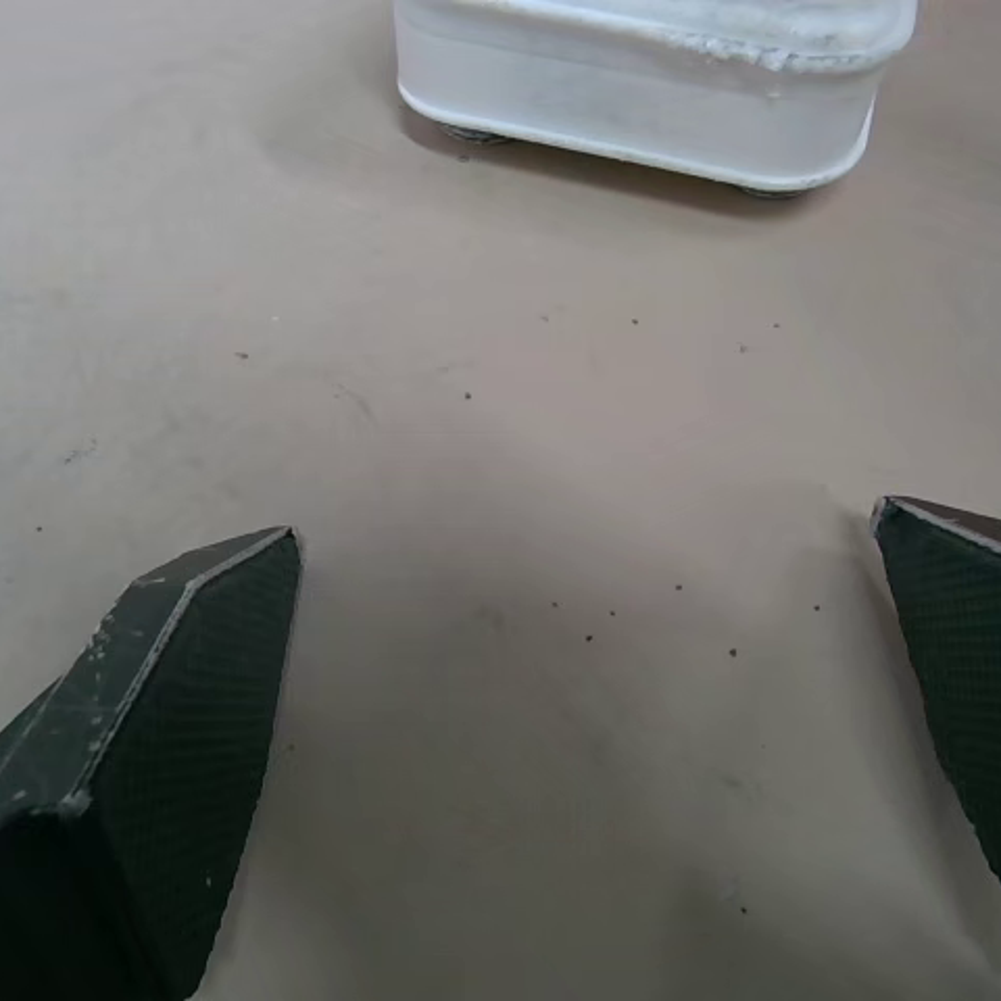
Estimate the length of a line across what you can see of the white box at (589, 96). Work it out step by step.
Real size ≈ 7.8 cm
Edge pixels: (401, 96), (874, 96)
Apparent size = 874 - 401 = 473 px
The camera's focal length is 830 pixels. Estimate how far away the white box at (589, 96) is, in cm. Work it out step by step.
Distance = focal length · real size / apparent size = 830 · 7.8 / 473 = 13.7 cm
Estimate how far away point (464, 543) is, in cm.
10.8
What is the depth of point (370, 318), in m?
0.13
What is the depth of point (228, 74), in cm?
17.0
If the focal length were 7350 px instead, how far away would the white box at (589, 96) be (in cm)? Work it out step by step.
Distance = focal length · real size / apparent size = 7350 · 7.8 / 473 = 121.2 cm
